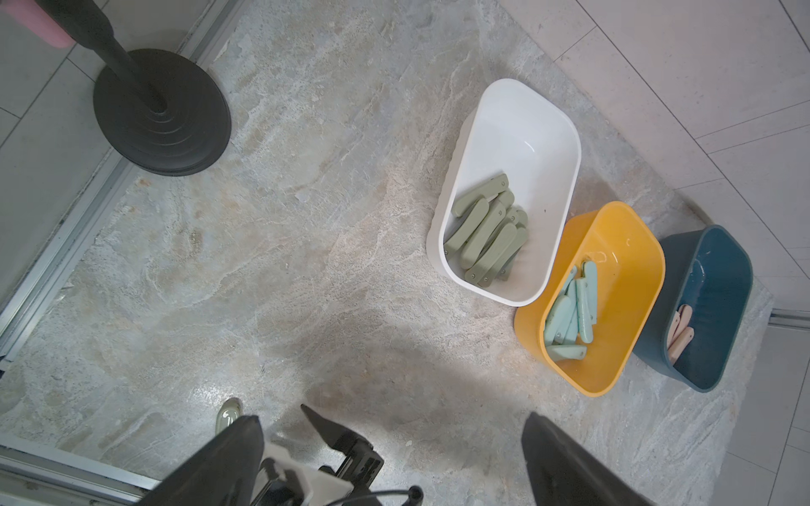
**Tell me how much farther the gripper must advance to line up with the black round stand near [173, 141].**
Close to 23.6 cm.

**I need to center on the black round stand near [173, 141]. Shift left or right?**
For the black round stand near [173, 141], it's left.

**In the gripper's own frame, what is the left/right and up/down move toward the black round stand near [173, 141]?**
Move the gripper 21.7 cm to the left and 6.4 cm up.

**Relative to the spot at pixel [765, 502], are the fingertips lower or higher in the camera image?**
The fingertips are higher in the camera image.

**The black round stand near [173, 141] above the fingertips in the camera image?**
Yes.

